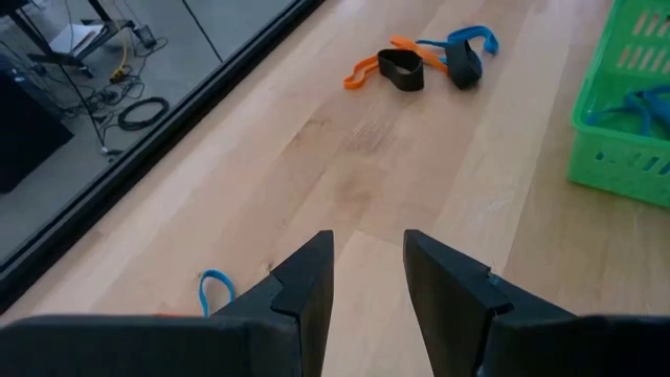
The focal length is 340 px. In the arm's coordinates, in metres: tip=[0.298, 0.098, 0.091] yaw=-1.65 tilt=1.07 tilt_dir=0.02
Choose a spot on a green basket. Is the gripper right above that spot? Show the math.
Green basket: pixel (620, 158)
Where the gripper would land: (388, 345)
Offset right in the image ≈ 0.135 m
Offset up in the image ≈ 0.076 m
Image right, in the arm's axes = (cos(yaw), sin(yaw)) = (cos(-1.65), sin(-1.65)) = (-0.079, -0.997)
Image up, in the arm's axes = (-sin(yaw), cos(yaw)) = (0.997, -0.079)
Move = offset right · image right + offset up · image up = 0.135 · (-0.079, -0.997) + 0.076 · (0.997, -0.079) = (0.065, -0.141) m
New position = tip + move = (0.298, 0.098) + (0.065, -0.141) = (0.363, -0.043) m
Length of the move = √(0.065² + (-0.141)²) = 0.155 m
Lined up (within 0.02 m)? 0.155 ≥ 0.02, so no
